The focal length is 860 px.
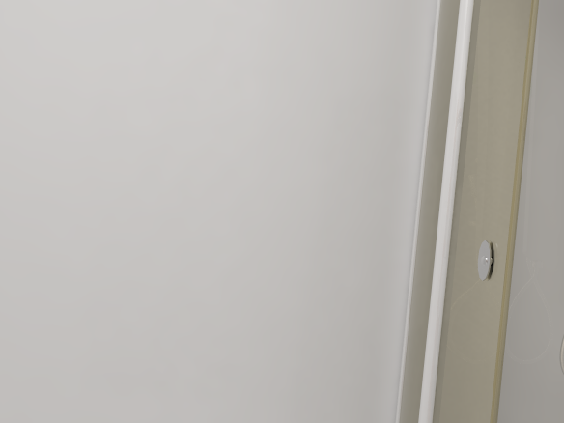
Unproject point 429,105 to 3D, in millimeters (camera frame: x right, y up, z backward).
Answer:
(476, 343, -2811)

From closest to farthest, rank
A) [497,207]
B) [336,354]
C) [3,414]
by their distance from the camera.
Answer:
1. [497,207]
2. [3,414]
3. [336,354]

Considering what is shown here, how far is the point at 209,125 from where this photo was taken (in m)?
2.74

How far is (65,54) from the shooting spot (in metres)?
2.65

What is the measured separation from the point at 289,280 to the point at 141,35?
918mm

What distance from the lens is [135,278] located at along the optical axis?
2.70 m

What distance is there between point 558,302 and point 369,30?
1113 mm

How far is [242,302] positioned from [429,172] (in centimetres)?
72

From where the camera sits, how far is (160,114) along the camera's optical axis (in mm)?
2709

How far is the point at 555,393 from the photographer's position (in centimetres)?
294

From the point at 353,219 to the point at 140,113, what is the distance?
78 cm

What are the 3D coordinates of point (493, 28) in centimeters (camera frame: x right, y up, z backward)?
(59, 51, -241)

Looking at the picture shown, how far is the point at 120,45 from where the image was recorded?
8.80 feet

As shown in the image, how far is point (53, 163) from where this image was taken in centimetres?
265

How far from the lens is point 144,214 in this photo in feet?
8.87

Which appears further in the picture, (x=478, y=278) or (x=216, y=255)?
(x=216, y=255)

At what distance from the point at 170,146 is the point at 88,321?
2.01ft

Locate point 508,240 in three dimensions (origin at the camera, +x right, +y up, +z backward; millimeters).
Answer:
(597, -78, -2304)

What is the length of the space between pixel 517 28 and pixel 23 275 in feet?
5.32

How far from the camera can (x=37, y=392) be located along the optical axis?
2.64 meters

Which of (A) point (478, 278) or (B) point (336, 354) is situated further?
(B) point (336, 354)

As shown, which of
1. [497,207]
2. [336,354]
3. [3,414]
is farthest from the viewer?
[336,354]

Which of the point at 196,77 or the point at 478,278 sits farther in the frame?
the point at 196,77
